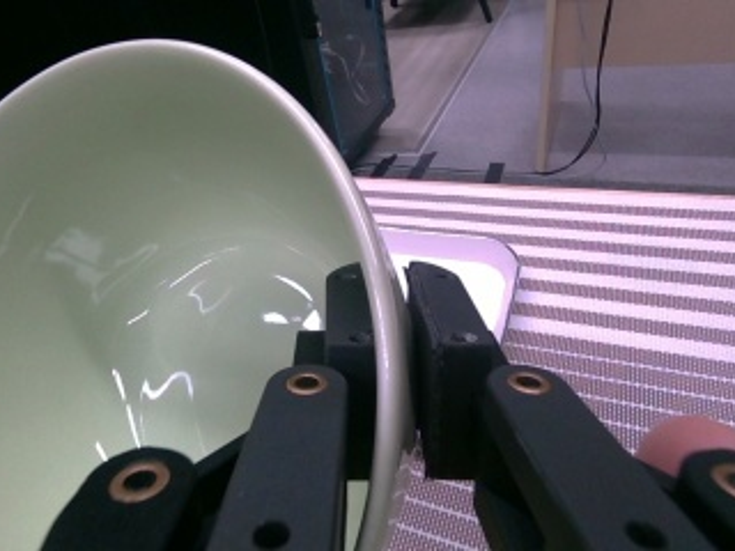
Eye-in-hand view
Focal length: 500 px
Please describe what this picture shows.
A black gripper holds a glossy pale green bowl by its rim above a striped woven surface, with a white object and part of a reddish object also in view.
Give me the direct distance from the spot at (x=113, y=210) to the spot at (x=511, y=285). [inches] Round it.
9
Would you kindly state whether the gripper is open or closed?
The gripper is closed on the rim of the bowl.
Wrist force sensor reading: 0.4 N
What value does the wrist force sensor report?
The wrist force sensor reports 0.4 N.
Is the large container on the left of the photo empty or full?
It is empty.
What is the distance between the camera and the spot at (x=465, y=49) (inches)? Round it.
99
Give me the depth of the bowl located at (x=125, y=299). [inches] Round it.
7
